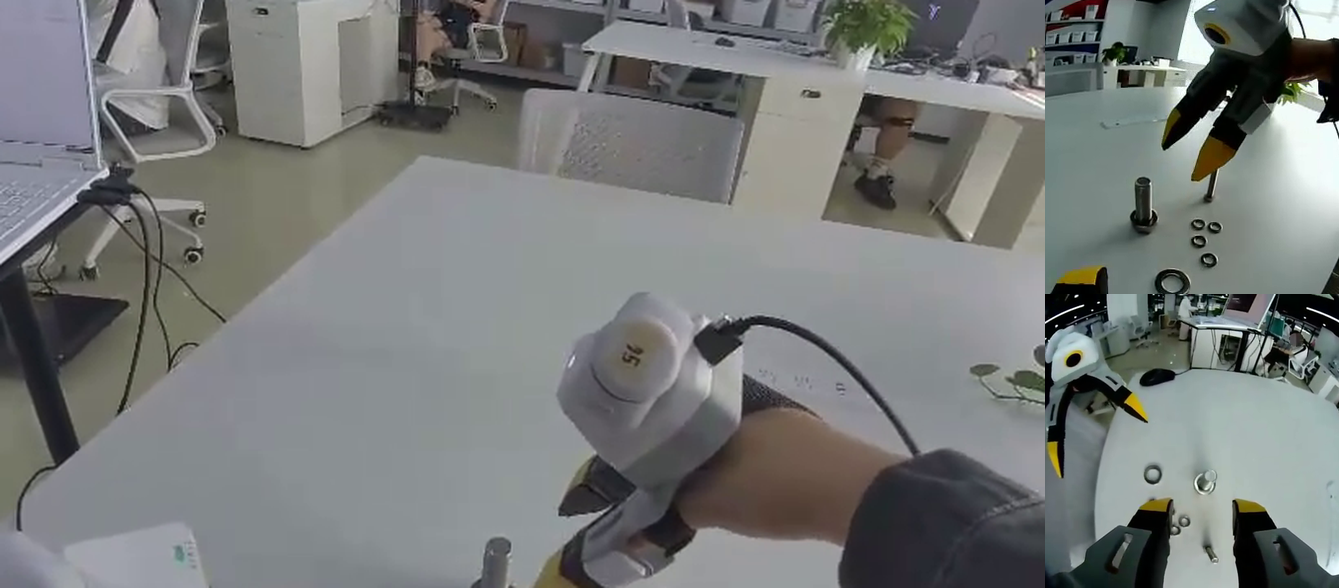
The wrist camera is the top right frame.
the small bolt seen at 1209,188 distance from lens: 31 cm.
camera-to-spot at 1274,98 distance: 19 cm.
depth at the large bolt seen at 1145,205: 23 cm.
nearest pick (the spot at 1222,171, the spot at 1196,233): The spot at 1196,233.
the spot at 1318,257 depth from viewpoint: 22 cm.
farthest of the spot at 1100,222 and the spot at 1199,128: The spot at 1199,128.
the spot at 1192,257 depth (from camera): 21 cm.
